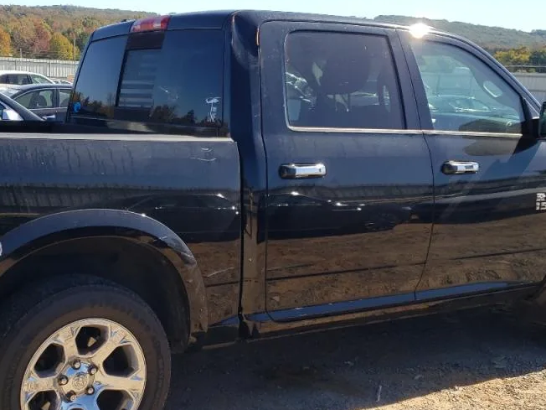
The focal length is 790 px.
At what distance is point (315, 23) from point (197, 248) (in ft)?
4.49

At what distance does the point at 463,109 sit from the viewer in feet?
15.0

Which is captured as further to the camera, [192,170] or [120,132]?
[120,132]

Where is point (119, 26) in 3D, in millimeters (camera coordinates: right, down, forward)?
(-882, -1022, 4503)

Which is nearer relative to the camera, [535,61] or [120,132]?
[120,132]

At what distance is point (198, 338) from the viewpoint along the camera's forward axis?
3.54 m

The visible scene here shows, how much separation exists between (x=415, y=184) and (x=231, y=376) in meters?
1.51

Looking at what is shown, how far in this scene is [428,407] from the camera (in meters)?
4.24

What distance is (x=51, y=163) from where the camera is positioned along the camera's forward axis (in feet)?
9.90

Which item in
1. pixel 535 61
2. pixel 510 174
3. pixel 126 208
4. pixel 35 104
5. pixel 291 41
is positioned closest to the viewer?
pixel 126 208

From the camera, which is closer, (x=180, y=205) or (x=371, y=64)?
(x=180, y=205)

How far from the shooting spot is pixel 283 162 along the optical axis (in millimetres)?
3651

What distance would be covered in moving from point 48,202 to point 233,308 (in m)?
1.05

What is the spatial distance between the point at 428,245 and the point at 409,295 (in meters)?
0.29

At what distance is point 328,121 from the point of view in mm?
3936

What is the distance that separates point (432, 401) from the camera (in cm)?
432

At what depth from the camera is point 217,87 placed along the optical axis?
3693 mm

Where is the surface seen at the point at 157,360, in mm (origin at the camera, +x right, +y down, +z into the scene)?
(-495, 671, 3336)

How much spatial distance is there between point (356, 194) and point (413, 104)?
0.69 meters

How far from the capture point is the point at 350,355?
4977 millimetres

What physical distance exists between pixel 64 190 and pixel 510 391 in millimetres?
2845

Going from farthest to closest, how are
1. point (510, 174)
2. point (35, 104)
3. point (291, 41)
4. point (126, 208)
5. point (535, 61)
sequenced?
point (535, 61) > point (35, 104) > point (510, 174) > point (291, 41) > point (126, 208)

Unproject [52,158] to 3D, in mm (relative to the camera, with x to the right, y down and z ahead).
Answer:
(-863, -182, 3024)
